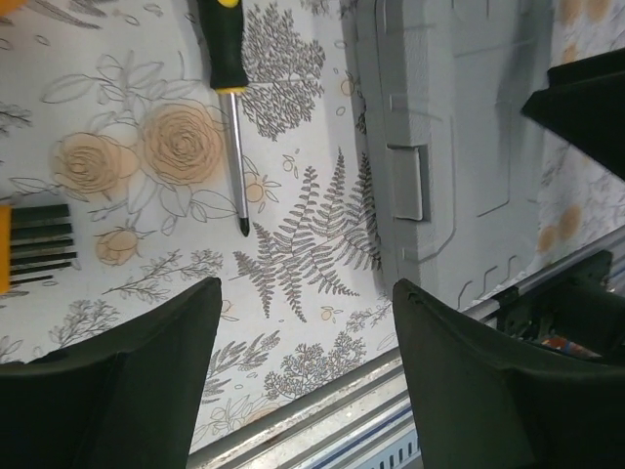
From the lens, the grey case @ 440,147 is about 19.9 centimeters away.
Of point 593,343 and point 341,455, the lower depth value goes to point 341,455.
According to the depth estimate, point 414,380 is 12.2 centimeters from the camera.
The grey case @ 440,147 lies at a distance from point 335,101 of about 6.4 centimeters.
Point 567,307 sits 38.5 centimeters from the camera.
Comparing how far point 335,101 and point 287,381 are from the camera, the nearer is point 335,101.
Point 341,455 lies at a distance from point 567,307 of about 27.2 centimeters.
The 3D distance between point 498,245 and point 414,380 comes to 16.1 centimeters.
